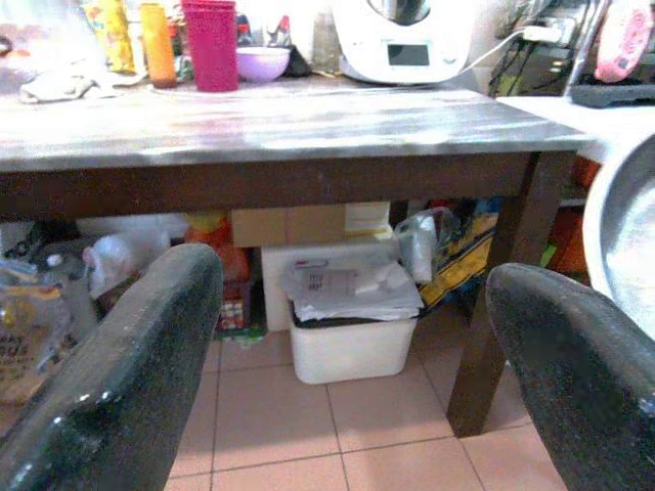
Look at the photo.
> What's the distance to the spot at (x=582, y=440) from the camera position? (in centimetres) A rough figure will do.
about 7 cm
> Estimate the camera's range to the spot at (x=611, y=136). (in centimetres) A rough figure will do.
about 59 cm
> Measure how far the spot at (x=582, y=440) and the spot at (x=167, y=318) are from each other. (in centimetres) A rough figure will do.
about 7 cm
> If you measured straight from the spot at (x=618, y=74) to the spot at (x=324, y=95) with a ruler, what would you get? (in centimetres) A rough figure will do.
about 59 cm
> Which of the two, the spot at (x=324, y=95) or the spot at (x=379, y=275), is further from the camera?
the spot at (x=379, y=275)
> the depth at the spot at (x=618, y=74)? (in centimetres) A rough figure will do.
about 82 cm
